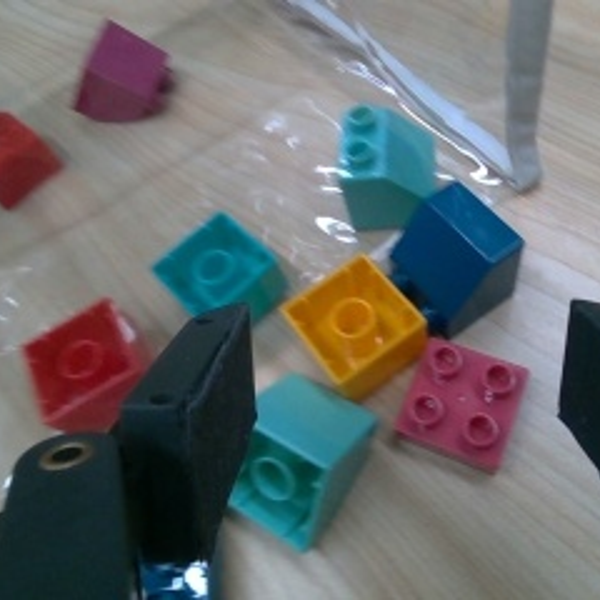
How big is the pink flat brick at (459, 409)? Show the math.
True span ≈ 3.1 cm
Endpoints: (444, 454), (479, 353)
Apparent span = √((479 − 444)² + (454 − 353)²) = 107 px
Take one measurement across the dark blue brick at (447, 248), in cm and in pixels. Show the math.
True span ≈ 3.9 cm
Endpoints: (418, 211), (494, 307)
Apparent span = √((494 − 418)² + (307 − 211)²) = 122 px
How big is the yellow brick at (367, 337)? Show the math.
True span ≈ 3.6 cm
Endpoints: (325, 279), (394, 373)
Apparent span = √((394 − 325)² + (373 − 279)²) = 117 px
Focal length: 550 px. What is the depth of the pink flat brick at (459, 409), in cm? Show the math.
Distance from the camera = focal length × true span / apparent span = 550 × 3.1 / 107 = 15.9 cm
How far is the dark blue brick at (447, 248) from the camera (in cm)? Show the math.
Distance from the camera = focal length × true span / apparent span = 550 × 3.9 / 122 = 17.6 cm
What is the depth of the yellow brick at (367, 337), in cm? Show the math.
Distance from the camera = focal length × true span / apparent span = 550 × 3.6 / 117 = 16.9 cm
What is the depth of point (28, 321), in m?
0.205
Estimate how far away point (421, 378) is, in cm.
16.1
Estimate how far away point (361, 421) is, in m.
0.153
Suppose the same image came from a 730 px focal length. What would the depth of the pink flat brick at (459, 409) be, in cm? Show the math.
Distance from the camera = focal length × true span / apparent span = 730 × 3.1 / 107 = 21.1 cm
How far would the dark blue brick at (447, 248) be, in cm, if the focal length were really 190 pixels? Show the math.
Distance from the camera = focal length × true span / apparent span = 190 × 3.9 / 122 = 6.1 cm
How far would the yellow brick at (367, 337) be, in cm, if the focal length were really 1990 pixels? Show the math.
Distance from the camera = focal length × true span / apparent span = 1990 × 3.6 / 117 = 61.2 cm
